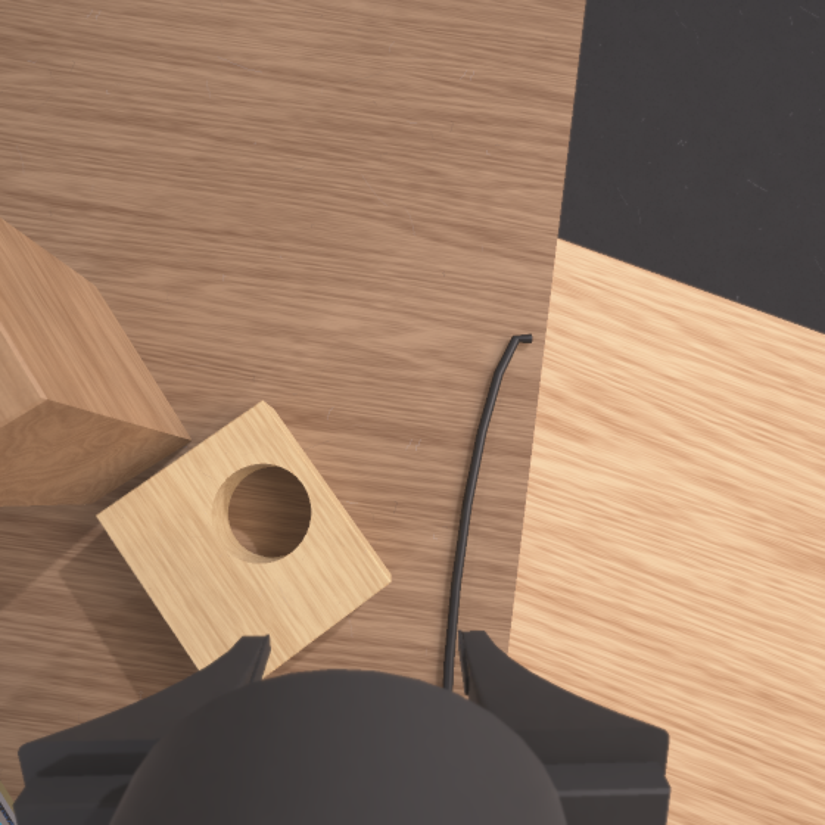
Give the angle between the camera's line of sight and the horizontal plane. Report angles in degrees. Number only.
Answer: 82
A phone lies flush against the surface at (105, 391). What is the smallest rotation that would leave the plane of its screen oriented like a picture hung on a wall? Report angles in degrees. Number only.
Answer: 0
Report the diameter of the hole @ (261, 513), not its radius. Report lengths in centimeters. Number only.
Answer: 3.7
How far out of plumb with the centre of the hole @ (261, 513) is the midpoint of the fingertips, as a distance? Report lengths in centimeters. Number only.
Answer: 4.9
